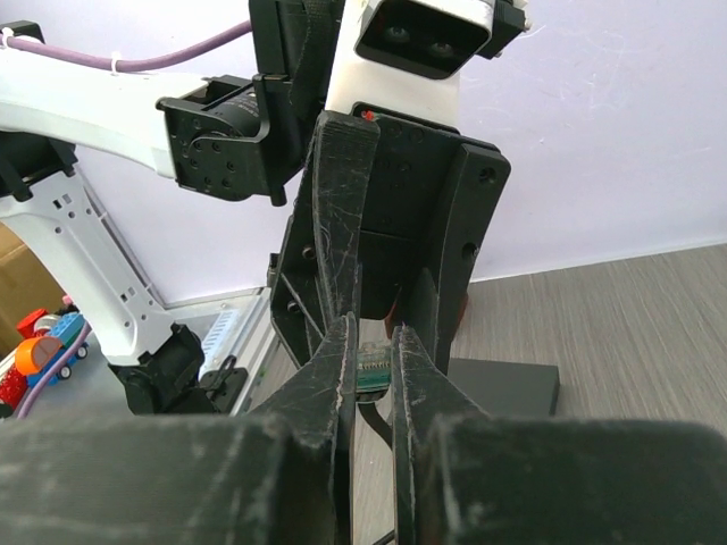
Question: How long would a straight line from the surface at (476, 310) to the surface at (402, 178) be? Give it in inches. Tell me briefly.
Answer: ~18.6in

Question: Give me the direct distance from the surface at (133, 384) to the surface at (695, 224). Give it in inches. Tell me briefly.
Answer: 29.6in or so.

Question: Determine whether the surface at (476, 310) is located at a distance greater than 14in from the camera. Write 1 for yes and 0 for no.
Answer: 1

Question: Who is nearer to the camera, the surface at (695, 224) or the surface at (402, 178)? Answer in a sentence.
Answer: The surface at (402, 178) is the nearer one.

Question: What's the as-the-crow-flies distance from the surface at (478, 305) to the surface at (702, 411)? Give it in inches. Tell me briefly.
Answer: Just about 11.2in.

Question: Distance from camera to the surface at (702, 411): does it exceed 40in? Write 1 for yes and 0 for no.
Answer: 0

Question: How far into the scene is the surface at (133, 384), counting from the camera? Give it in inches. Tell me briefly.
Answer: Somewhere near 20.6in.

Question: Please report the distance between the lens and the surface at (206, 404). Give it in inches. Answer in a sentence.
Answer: The depth is 23.5in.

